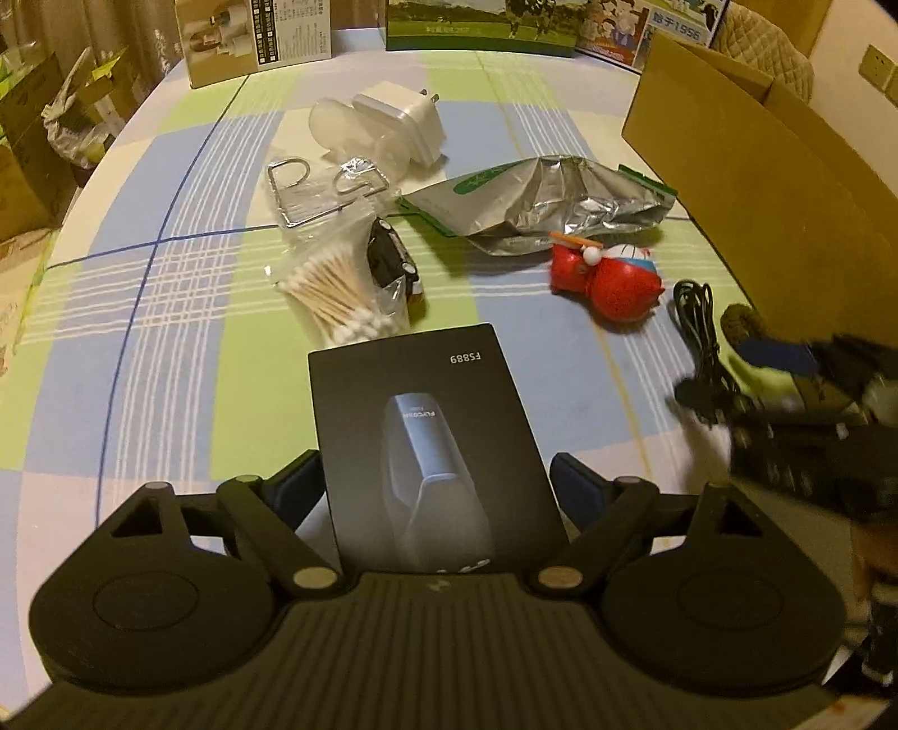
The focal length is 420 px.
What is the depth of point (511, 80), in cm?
40.3
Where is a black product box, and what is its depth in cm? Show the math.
Pixel: (435, 472)
Opposite edges: (326, 477), (534, 441)
Size in pixels = sqrt((534 - 326)^2 + (477 - 441)^2) = 211 px
Physical size: about 7.0 cm
Distance = focal length * physical size / size in pixels = 420 * 7.0 / 211 = 13.9 cm
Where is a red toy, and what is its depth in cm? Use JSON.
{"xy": [622, 282], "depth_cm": 21.0}
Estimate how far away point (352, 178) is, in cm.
24.7
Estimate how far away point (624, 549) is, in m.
0.068
